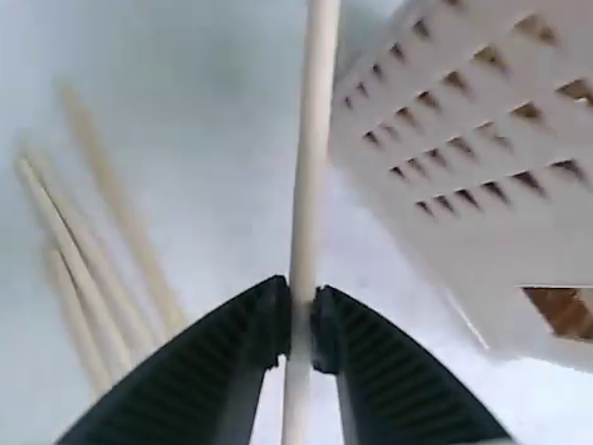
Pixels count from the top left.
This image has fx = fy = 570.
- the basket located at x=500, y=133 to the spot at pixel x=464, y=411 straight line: 9.9 centimetres
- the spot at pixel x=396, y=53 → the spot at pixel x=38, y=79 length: 15.2 centimetres
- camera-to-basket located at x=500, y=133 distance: 16.6 centimetres
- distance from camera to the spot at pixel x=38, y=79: 24.0 centimetres
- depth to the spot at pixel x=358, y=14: 28.3 centimetres
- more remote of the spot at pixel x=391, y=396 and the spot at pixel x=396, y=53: The spot at pixel x=396, y=53
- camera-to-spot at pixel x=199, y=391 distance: 9.7 centimetres
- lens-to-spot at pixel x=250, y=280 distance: 25.5 centimetres
